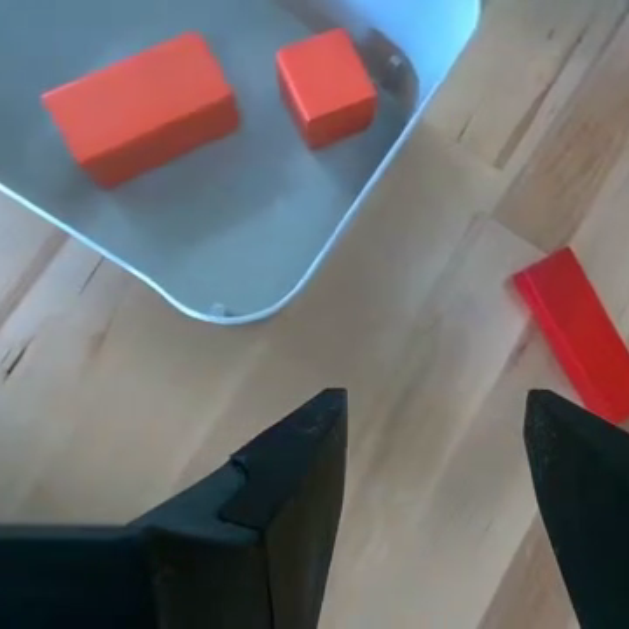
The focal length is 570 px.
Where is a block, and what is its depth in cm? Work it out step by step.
Position in the image: (149, 107)
Edge pixels: (67, 145), (222, 76)
Span in the image = sqrt((222 - 67)**2 + (145 - 76)**2) = 170 px
Physical span ~ 5.9 cm
Depth = focal length * physical span / span in the image = 570 * 5.9 / 170 = 19.8 cm
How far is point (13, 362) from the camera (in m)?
0.212
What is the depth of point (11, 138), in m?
0.219
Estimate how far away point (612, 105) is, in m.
0.265
